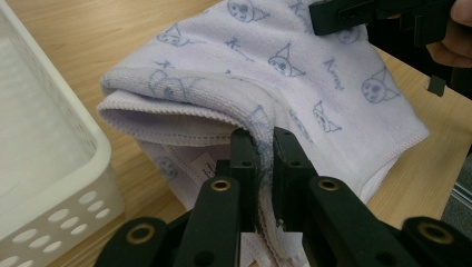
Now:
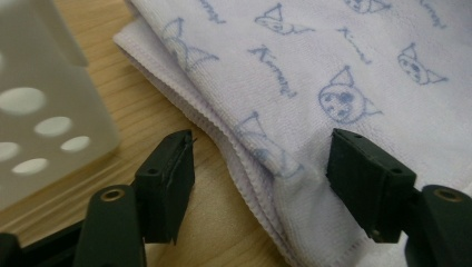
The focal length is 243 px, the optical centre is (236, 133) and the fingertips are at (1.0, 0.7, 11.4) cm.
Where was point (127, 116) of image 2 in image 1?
[127, 191]
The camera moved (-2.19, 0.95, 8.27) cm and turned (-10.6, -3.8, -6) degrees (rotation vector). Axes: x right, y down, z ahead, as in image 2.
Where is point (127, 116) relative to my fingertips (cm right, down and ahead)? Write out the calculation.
Same point in image 1: (127, 191)
Lens distortion: small
With the camera's turn undone = (127, 191) rotated by (10.6, 3.8, 6) degrees = (145, 134)
Parallax in x = 145 - 127 = 18 px
Pixels from centre = 145 - 236 = -91 px
Depth = (focal length · move right - pixels from centre · move ahead) / parallax = (243 · (-2.19) - (-91) · 8.27) / 18 = (-532.17 - (-752.57)) / 18 = 220.4 / 18 = 12.2 cm
Right of the camera = (x - centre x) · depth / focal length = (127 - 236) · 12.2 / 243 = -5.5 cm
Down from the camera = (y - centre y) · depth / focal length = (116 - 133) · 12.2 / 243 = -0.9 cm
Offset = (right, down, depth) - fingertips = (-5.5, -0.9, 12.2) - (1.0, 0.7, 11.4) = (-6.5, -1.6, 0.8) cm
Between the fingers? no
